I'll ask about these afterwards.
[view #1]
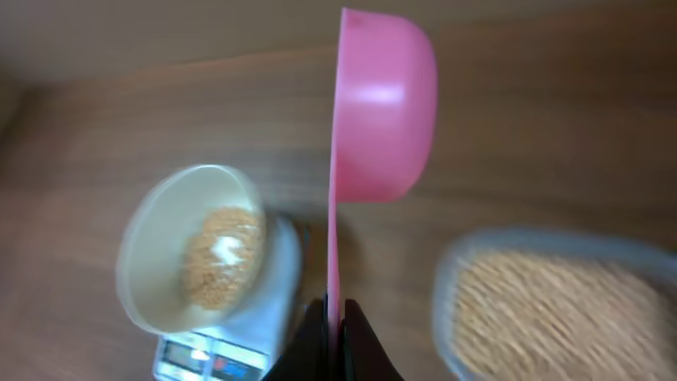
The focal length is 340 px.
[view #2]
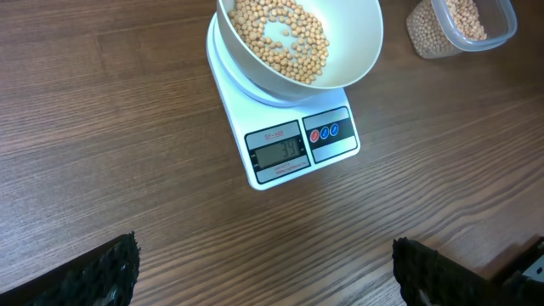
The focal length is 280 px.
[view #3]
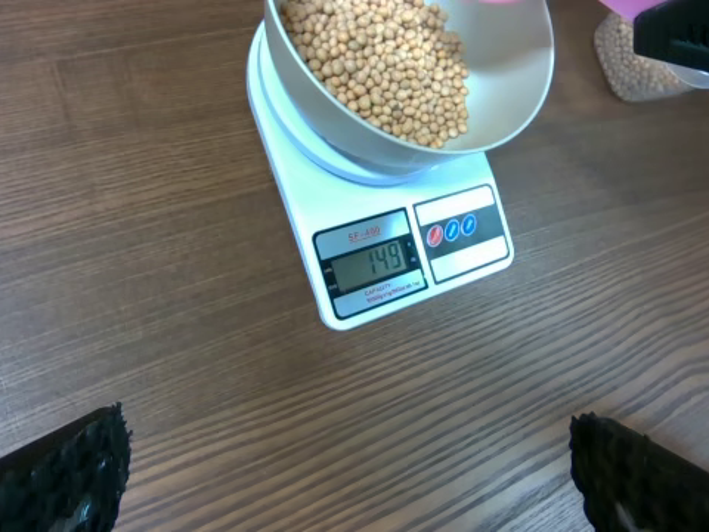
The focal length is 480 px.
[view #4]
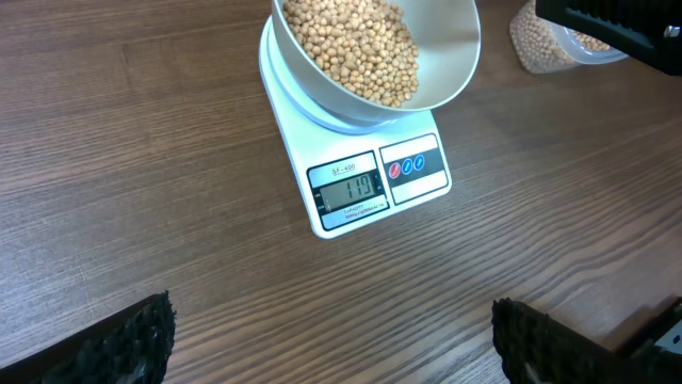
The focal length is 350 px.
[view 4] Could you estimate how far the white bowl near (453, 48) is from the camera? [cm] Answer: That's 29.0 cm.
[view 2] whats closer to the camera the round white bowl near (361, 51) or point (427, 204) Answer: It looks like the round white bowl near (361, 51) is nearer.
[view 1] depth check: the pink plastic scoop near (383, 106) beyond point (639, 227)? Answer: Nope
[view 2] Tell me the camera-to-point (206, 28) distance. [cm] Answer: It's about 31.8 cm away.
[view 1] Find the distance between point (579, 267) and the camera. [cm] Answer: I'd estimate 25.8 cm.
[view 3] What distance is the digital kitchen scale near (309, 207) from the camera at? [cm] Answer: I'd estimate 28.9 cm.
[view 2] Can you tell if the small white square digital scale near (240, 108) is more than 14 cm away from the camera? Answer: Yep
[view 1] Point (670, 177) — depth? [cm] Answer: Looks like 29.2 cm.
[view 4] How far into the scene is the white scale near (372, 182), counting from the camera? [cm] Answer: 31.0 cm from the camera.
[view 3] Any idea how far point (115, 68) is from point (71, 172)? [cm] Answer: 7.0 cm or so.
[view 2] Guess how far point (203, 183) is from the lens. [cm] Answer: Estimated at 28.4 cm.
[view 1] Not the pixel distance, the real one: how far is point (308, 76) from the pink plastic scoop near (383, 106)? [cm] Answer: It's about 43.1 cm.
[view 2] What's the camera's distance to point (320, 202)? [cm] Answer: I'd estimate 32.7 cm.
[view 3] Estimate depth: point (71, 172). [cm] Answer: Around 27.0 cm.
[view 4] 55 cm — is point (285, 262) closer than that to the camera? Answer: Yep
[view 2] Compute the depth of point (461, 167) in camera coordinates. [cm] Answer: Approximately 42.5 cm.
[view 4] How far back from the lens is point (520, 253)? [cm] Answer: 38.0 cm from the camera.
